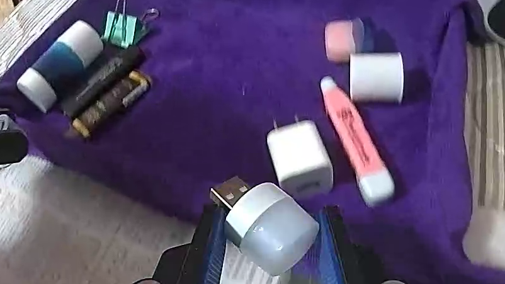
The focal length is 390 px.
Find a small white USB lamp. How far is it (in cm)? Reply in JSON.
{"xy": [273, 232], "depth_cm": 10.8}
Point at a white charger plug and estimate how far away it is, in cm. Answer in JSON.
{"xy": [298, 159], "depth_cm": 18.7}
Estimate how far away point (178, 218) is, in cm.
20.5
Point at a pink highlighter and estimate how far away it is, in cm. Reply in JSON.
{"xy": [355, 140], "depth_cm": 20.5}
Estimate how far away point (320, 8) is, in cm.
29.4
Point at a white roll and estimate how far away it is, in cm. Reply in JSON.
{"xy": [377, 77], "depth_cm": 21.8}
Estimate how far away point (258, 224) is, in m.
0.109
